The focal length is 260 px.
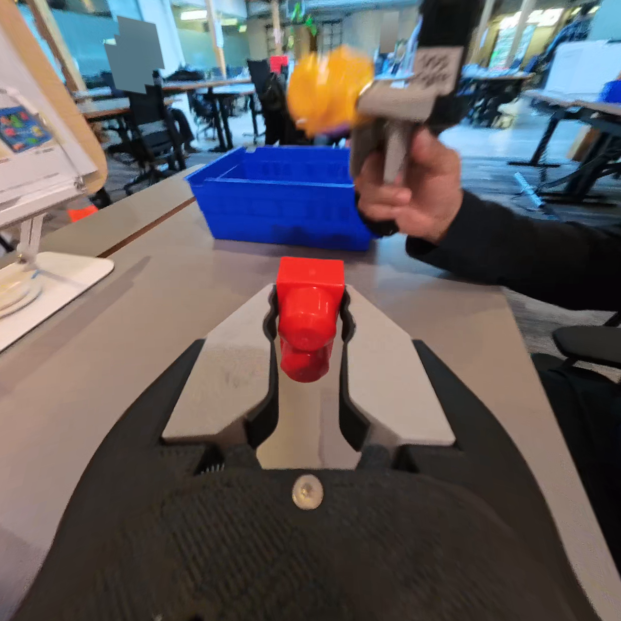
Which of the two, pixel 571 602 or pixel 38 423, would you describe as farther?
pixel 38 423

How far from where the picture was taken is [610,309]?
13.93 inches

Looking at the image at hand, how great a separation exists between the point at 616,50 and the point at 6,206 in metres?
3.985

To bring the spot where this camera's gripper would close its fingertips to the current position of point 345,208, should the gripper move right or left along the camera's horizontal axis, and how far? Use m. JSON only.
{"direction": "right", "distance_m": 0.049}

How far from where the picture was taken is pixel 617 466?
30.3 cm

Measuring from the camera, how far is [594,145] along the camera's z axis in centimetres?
218.1

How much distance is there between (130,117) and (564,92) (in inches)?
158.23

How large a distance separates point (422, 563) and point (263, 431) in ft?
0.148

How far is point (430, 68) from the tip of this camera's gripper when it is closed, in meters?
0.244

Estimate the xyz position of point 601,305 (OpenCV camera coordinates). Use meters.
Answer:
(0.393, -0.006, 0.353)

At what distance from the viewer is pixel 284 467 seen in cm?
19.3

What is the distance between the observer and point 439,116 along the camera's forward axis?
0.629 feet

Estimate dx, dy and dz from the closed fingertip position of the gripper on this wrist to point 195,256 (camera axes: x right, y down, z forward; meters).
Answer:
(-0.183, -0.073, 0.263)

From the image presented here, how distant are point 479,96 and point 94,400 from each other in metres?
6.533

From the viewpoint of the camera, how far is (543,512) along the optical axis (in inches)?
1.98

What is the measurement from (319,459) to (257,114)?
5629 mm

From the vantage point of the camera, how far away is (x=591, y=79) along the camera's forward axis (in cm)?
231.7

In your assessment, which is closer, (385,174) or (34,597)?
(34,597)

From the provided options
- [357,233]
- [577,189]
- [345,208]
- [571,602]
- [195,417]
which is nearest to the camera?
[571,602]

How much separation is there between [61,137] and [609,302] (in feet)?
2.322

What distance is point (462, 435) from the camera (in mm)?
64

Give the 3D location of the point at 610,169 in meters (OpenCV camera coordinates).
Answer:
(2.764, -1.299, 2.398)

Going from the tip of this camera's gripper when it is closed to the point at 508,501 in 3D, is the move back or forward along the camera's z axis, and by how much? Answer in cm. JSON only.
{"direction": "back", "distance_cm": 10.1}

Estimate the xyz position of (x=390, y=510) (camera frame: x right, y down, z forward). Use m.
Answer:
(0.014, 0.036, 0.047)

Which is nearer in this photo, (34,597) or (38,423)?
(34,597)

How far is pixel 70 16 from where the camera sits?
14.382 feet

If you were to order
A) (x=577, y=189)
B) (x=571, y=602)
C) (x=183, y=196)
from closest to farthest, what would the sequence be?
(x=571, y=602)
(x=183, y=196)
(x=577, y=189)
